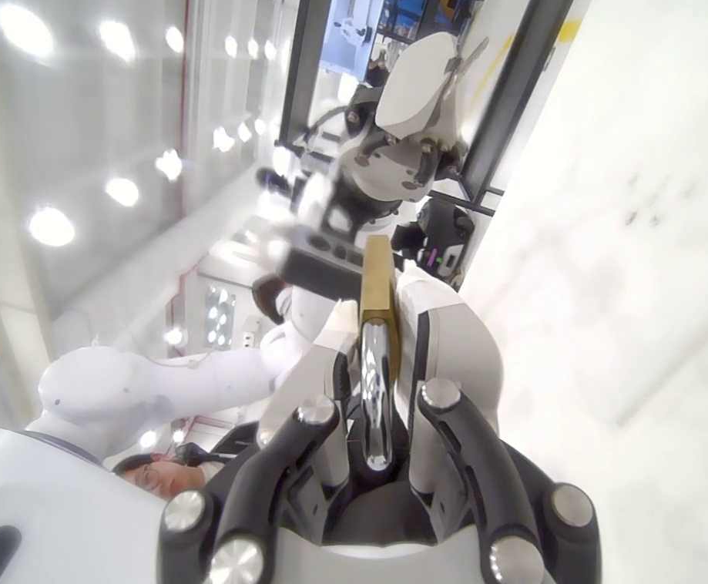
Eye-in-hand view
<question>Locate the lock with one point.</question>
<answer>column 375, row 270</answer>
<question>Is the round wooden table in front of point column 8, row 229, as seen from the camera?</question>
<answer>Can't see any round wooden table.</answer>
